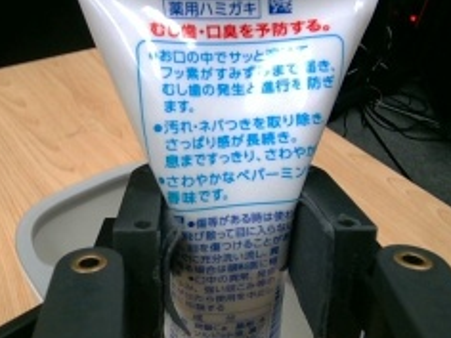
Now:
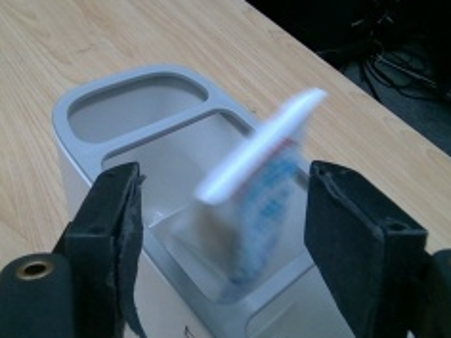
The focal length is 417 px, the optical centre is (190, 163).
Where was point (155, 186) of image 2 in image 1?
hidden
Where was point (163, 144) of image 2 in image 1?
hidden
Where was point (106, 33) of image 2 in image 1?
[95, 114]
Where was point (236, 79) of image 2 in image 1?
hidden
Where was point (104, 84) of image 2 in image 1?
[73, 192]
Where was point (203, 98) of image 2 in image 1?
hidden
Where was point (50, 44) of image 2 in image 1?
[39, 131]
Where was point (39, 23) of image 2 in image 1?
[28, 110]
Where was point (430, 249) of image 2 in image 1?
out of view
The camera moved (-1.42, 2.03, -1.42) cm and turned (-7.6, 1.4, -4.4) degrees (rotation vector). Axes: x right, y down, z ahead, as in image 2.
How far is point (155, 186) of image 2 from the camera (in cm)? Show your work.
In image 1: hidden, so can't triangulate
Depth: about 19.2 cm
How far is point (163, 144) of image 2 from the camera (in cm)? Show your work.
In image 1: hidden, so can't triangulate
Depth: about 18.0 cm
